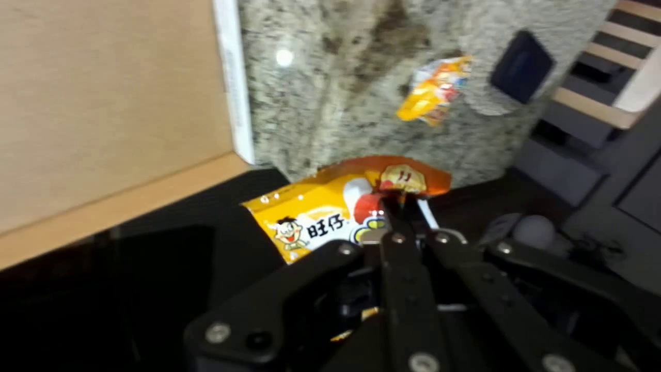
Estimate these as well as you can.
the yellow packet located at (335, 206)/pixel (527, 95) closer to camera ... The yellow packet located at (335, 206).
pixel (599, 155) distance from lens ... 9.7 ft.
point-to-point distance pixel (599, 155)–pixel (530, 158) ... 2.0 ft.
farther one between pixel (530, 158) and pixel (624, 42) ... Pixel (530, 158).
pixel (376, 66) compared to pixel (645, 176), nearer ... Pixel (376, 66).
